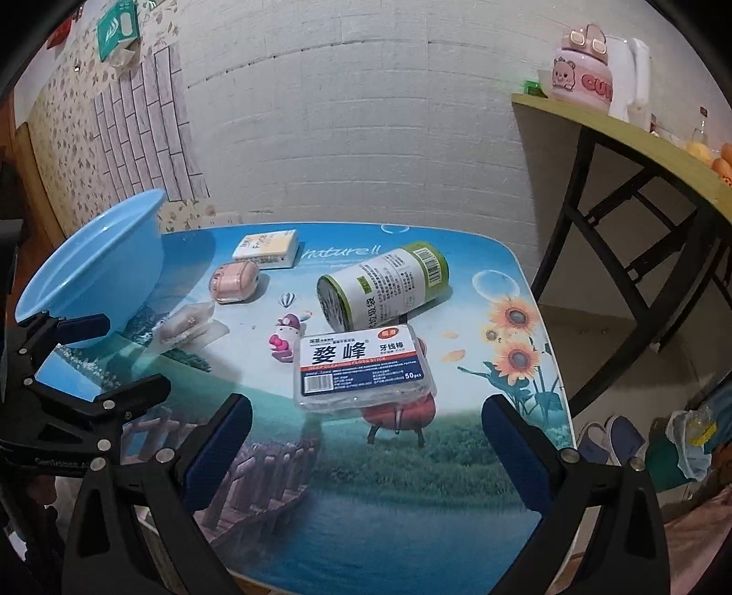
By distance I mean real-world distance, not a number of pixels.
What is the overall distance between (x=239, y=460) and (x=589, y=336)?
48.04 inches

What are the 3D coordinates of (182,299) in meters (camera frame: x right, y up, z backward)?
(-0.194, 0.016, -0.250)

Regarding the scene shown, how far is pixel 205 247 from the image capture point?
0.325 metres

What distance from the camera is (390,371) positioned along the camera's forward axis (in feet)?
0.518

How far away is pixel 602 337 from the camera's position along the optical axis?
0.858 meters

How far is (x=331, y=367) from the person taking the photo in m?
0.160

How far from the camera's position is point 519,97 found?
0.398 metres

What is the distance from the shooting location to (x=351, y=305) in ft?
0.573

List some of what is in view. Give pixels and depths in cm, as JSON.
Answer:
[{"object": "table", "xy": [412, 480], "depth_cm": 13.4}, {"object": "floss box", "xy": [361, 366], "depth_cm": 16.1}]

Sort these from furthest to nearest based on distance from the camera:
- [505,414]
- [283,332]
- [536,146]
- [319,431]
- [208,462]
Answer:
[536,146]
[283,332]
[319,431]
[505,414]
[208,462]

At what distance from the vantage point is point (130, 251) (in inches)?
7.64

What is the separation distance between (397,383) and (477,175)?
670 millimetres

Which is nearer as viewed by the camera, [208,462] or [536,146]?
[208,462]

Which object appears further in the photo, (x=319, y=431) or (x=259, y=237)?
(x=259, y=237)

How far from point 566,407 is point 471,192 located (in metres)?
0.651

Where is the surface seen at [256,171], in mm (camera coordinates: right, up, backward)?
(-326, 425, -709)

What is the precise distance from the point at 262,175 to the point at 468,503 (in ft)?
2.847

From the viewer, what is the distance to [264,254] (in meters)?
0.262
